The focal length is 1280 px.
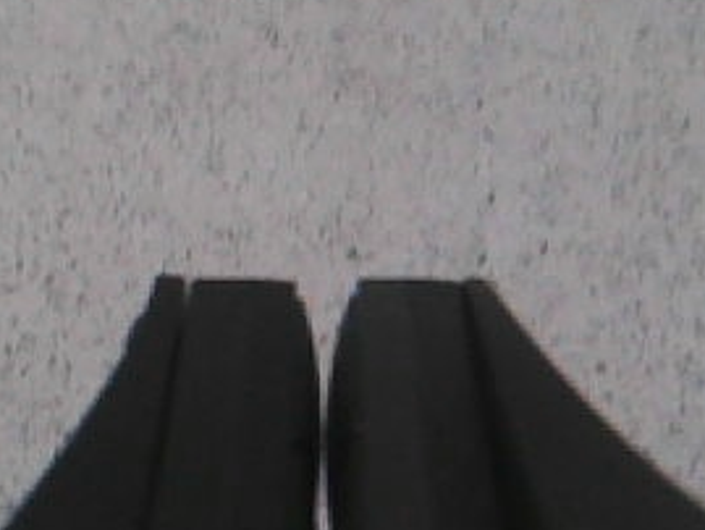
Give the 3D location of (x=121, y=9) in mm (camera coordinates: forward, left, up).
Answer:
(388, 71, 78)

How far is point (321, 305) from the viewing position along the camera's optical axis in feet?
1.082

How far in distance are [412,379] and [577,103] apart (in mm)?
273

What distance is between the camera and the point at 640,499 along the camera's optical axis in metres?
0.084

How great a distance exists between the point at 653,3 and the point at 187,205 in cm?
15.5

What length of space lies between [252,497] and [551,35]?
31.0 centimetres

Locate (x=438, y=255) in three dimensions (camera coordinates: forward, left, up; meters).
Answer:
(0.337, -0.022, 0.002)

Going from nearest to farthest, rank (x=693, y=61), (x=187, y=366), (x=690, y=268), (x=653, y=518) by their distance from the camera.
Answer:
1. (x=653, y=518)
2. (x=187, y=366)
3. (x=690, y=268)
4. (x=693, y=61)

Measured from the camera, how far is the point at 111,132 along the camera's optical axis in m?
0.362

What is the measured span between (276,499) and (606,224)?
0.266 m

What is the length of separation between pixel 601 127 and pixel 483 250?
54 millimetres

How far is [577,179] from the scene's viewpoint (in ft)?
1.149

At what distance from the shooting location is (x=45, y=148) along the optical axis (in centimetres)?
35.8

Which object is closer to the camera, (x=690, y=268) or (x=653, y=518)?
(x=653, y=518)

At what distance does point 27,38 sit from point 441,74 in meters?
0.125

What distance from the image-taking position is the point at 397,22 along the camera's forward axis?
0.383 metres

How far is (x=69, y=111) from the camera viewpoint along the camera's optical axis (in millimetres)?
366

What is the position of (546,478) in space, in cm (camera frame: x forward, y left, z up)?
(8.5, -1.2, -1.3)

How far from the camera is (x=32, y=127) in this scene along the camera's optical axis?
14.27 inches

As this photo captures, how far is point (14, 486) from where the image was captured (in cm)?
30.5

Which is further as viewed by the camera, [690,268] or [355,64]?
[355,64]

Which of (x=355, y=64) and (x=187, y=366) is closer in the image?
(x=187, y=366)

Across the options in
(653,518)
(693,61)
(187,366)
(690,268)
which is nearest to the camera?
(653,518)
